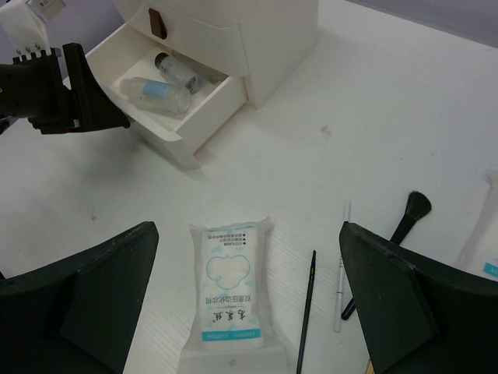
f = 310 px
Moving the fan brush at pixel (405, 222) over to the thin black brush at pixel (306, 308) requires a horizontal shift in the frame to the left.
The vertical direction in the picture that takes the fan brush at pixel (405, 222) to the packet at pixel (226, 300) is down.
The sideways direction that takes the gripper away from the box at pixel (257, 39) is left.
Best lateral move for the gripper to clear the packet at pixel (226, 300): right.
The fan brush at pixel (405, 222) is the target; the vertical direction the thin black brush at pixel (306, 308) needs to travel in the image is up.
In image terms, the vertical direction the packet at pixel (226, 300) must move to reach the box at pixel (257, 39) is up.
